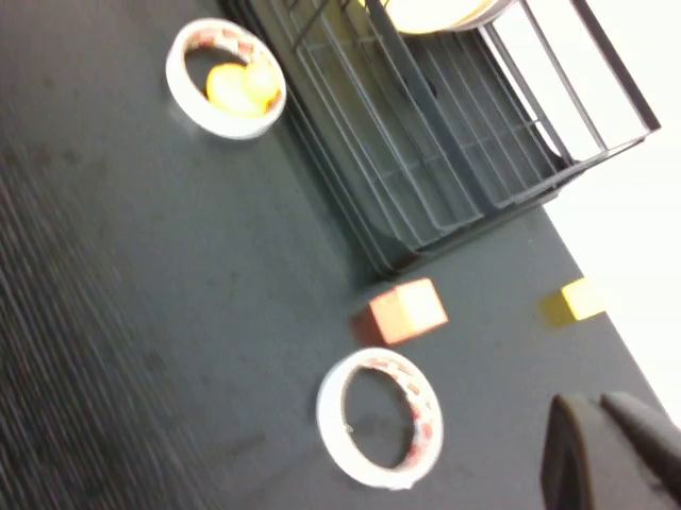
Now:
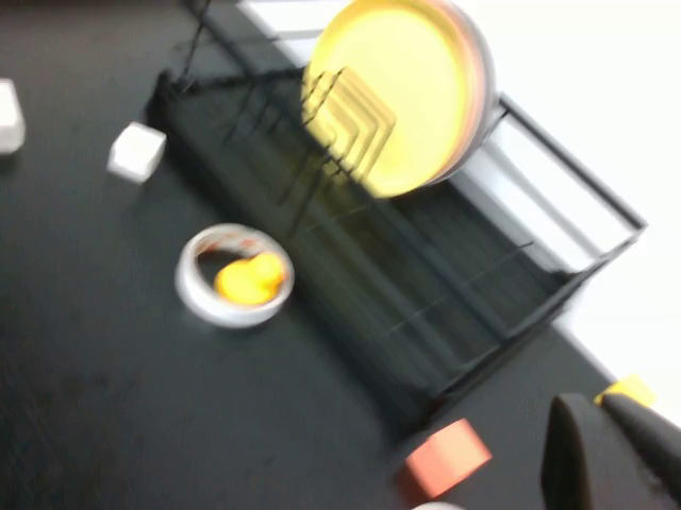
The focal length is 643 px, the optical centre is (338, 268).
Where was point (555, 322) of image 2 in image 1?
[544, 205]
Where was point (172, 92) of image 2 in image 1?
out of view
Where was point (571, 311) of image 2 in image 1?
[561, 198]
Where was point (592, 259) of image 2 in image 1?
[599, 150]
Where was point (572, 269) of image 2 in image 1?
[577, 156]
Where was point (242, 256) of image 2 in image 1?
[237, 60]
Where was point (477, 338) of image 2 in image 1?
[462, 204]
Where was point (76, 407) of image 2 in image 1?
[38, 179]
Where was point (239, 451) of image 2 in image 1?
[203, 261]
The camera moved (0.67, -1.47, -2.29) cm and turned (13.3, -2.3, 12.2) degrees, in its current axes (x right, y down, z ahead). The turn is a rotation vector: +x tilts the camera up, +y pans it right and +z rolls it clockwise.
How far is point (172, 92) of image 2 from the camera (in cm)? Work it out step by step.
Same point in image 1: out of view, so can't triangulate
Depth by eye: about 63.9 cm
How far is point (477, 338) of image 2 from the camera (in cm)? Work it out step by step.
Same point in image 1: (462, 204)
Lens distortion: small
Without the rotation = (462, 204) rotated by (-13.3, 2.3, -12.2) degrees = (488, 325)
Shift in y = 325 - 338 = -13 px
Pixels from centre = 325 - 268 = 57 px
Depth = (focal length * move down - pixels from centre * move ahead) / shift = (643 * (-1.47) - 57 * (-2.29)) / (-13) = (-945.21 - (-130.53)) / (-13) = -814.68 / (-13) = 62.7 cm
